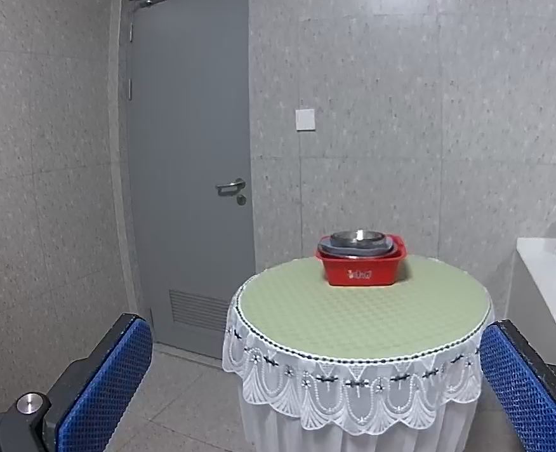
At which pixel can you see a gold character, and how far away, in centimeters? Not in the image
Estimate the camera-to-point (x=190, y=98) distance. About 182 cm
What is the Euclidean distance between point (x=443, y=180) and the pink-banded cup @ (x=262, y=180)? Not in the image
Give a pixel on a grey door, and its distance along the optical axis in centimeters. (x=193, y=208), 196 cm
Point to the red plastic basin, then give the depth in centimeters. (x=362, y=266), 86 cm
